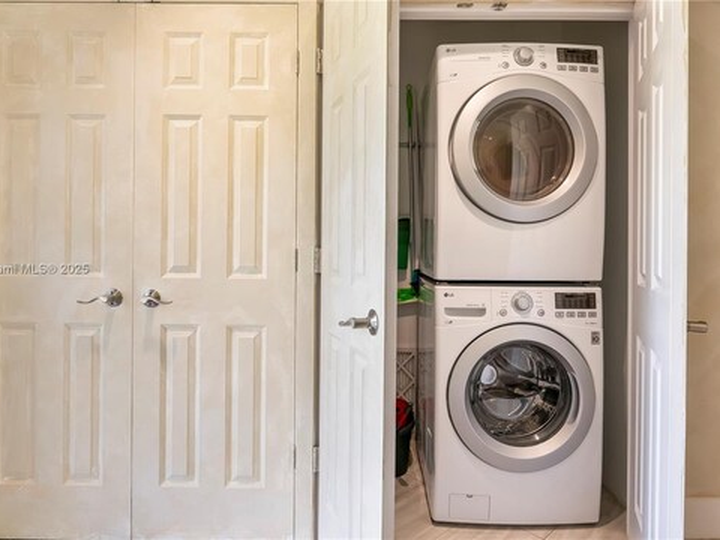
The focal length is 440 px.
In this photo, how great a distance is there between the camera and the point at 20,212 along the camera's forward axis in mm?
1776

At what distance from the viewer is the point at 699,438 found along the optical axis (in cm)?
164

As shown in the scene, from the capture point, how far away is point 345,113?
4.83ft

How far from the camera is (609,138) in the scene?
189cm

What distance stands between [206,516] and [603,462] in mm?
1747

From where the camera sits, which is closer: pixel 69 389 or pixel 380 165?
pixel 380 165

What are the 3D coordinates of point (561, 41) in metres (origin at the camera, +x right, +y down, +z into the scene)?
(1.06, -1.19, 2.26)

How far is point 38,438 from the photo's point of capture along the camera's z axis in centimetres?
177

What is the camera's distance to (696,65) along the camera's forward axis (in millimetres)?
1623

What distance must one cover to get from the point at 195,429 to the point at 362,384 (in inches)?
34.1

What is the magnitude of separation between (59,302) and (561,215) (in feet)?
6.47

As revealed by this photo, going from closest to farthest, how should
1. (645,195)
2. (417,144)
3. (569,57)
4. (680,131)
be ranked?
(680,131) → (645,195) → (569,57) → (417,144)

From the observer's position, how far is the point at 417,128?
2.32 metres

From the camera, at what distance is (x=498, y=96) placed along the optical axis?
166cm

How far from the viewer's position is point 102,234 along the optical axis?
69.4 inches

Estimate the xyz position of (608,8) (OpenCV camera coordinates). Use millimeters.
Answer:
(923, -971, 1602)

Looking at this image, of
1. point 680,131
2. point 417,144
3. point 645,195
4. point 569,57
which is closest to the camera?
point 680,131

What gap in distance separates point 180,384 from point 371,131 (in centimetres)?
123

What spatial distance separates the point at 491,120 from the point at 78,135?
1.62 meters

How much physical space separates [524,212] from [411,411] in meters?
1.17

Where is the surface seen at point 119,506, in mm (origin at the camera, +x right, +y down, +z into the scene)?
(-933, 919, 1753)

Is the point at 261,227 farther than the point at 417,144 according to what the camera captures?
No
